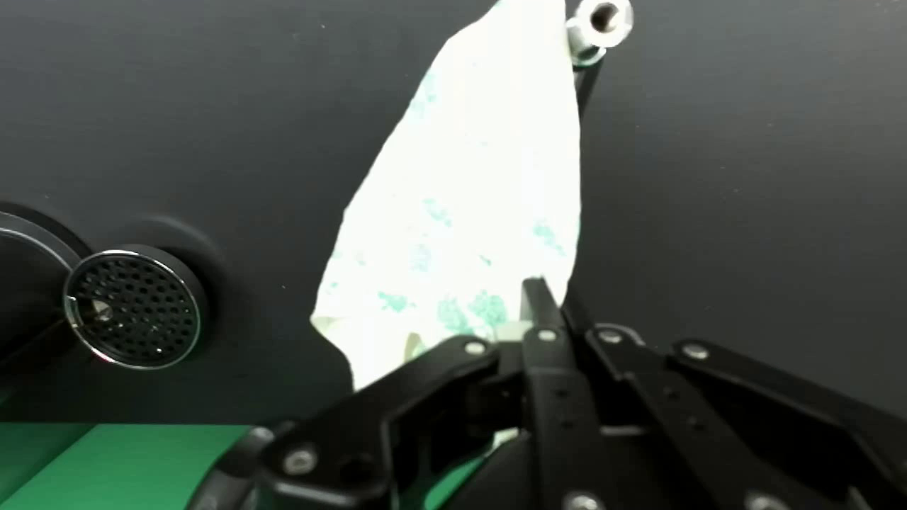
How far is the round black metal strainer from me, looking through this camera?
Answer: Somewhere near 13.9 inches.
